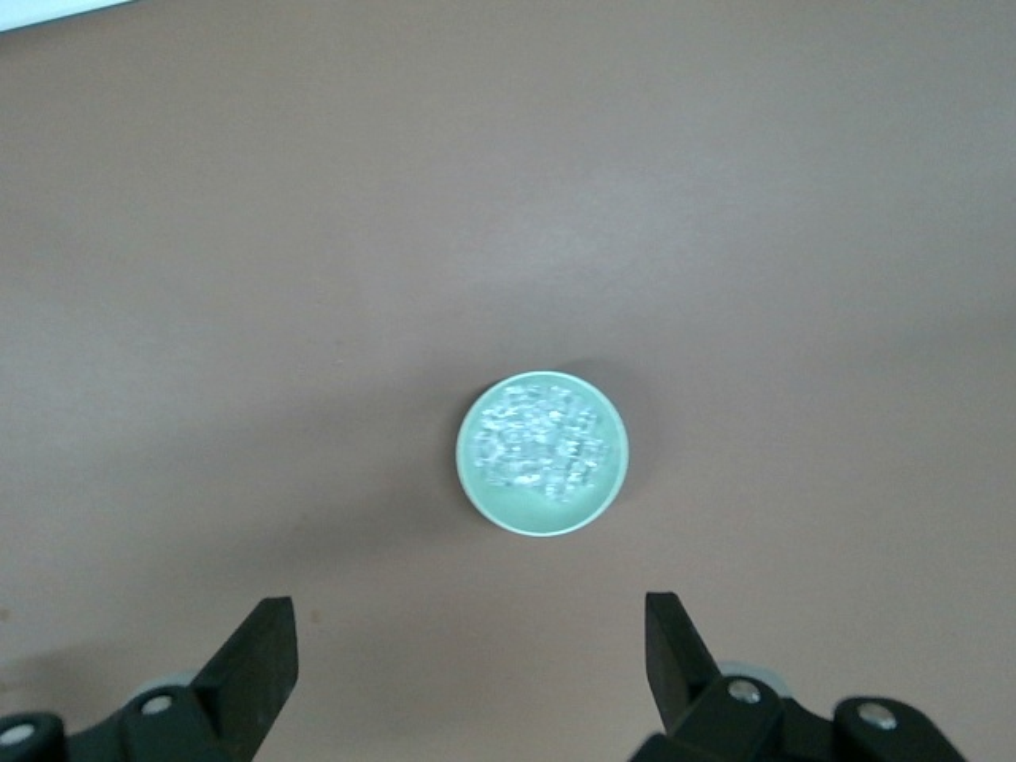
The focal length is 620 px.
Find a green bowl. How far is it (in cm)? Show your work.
Pixel: (519, 508)
Edges: (456, 454), (627, 454)
Span in pixels = 627 - 456 = 171 px
True span ≈ 13.8 cm
Depth = focal length * true span / span in pixels = 620 * 13.8 / 171 = 50.0 cm
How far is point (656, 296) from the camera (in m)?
0.528
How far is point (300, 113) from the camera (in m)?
0.506
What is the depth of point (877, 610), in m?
0.565
